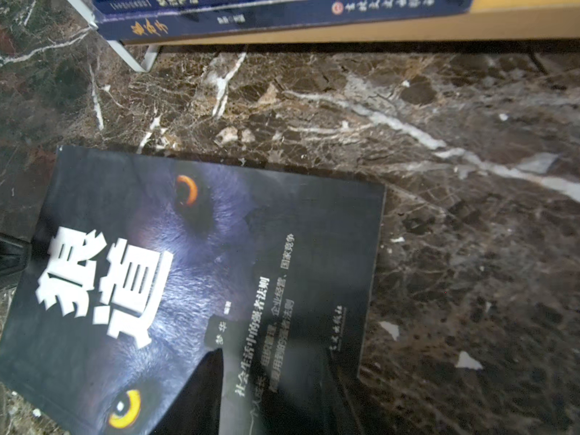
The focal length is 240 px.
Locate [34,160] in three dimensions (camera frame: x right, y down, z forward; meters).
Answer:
(-0.239, -0.050, 0.209)

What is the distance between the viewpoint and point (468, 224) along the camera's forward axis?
114 mm

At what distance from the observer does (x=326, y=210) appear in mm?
116

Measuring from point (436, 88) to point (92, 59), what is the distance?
0.296 meters

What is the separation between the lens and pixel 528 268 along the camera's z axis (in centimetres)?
10.5

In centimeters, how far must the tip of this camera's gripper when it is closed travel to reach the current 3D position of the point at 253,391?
2.0

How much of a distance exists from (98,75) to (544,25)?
30.3cm

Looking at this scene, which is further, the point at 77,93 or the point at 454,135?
the point at 77,93

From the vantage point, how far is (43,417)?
0.136 m

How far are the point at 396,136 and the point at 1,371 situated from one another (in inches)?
10.54

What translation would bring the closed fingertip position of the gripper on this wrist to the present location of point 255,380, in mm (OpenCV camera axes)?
(-6, 12, 10)

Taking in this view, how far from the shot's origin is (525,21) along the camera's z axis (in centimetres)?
10.0

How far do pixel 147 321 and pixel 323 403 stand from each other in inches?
3.65

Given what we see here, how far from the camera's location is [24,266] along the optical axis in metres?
0.131

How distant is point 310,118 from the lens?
14.8 centimetres

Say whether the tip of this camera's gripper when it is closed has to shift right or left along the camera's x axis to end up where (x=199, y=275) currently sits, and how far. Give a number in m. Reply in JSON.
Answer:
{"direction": "left", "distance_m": 0.037}

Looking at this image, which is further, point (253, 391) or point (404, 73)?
point (404, 73)

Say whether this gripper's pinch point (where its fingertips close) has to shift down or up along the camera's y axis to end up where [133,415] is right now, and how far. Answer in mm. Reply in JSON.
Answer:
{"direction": "down", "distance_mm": 37}

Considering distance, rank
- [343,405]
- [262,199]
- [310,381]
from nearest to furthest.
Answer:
[343,405], [310,381], [262,199]

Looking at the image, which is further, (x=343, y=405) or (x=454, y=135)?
(x=454, y=135)

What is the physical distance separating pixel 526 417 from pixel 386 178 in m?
0.099

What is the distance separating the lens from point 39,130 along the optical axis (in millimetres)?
219

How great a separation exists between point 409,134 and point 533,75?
0.183 ft

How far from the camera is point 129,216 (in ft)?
0.448

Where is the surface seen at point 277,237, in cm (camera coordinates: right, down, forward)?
(-0.6, 0.9, 11.6)

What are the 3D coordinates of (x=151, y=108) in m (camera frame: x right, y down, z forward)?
(-0.110, -0.080, 0.186)

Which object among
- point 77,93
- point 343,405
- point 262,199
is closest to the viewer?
point 343,405
